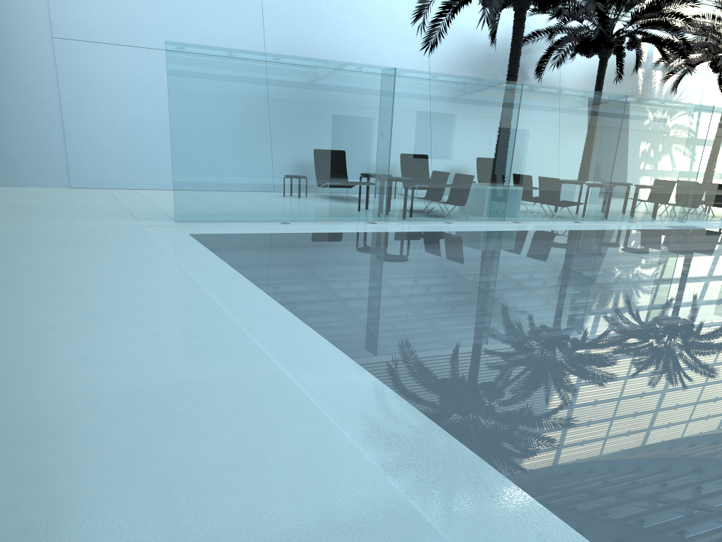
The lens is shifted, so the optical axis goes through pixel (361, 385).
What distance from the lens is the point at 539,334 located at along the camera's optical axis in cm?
527

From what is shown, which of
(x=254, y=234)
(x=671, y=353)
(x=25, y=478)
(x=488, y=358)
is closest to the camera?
(x=25, y=478)

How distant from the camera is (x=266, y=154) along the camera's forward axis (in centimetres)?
1043

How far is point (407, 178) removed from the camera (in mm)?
11704

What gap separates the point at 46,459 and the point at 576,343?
13.2ft

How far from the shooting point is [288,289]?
20.7 feet

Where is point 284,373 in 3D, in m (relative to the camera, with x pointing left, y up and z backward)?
(0.49, 0.08, -3.95)

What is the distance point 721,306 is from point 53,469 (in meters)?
6.73

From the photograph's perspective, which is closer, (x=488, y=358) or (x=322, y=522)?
(x=322, y=522)

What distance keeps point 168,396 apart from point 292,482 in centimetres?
119

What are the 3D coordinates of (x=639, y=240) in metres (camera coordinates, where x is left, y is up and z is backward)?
(-5.27, 2.75, -11.65)

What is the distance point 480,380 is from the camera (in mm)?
4152

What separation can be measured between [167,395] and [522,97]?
11.2 meters

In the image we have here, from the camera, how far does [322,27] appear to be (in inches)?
652

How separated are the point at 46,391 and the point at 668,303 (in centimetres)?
610

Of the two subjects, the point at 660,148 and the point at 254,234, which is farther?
the point at 660,148

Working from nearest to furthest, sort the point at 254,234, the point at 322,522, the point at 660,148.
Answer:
1. the point at 322,522
2. the point at 254,234
3. the point at 660,148

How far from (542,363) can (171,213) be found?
8707 mm

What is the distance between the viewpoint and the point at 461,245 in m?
9.82

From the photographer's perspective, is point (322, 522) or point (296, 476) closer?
point (322, 522)

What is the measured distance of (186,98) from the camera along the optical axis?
960 cm

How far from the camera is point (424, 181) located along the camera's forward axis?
467 inches

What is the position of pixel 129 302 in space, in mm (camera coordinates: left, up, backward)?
(2017, 723, -5353)
